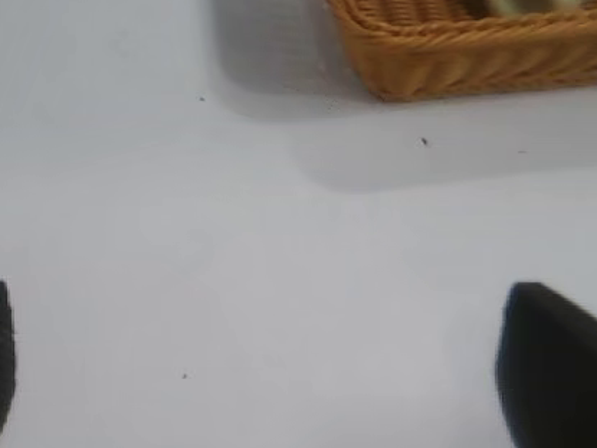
Compute the depth of the spot at (75, 105) in camera coordinates. -> 0.427 metres
Give a pixel on the basket, and its distance along the optical axis in meters. -> (471, 62), 0.391 metres
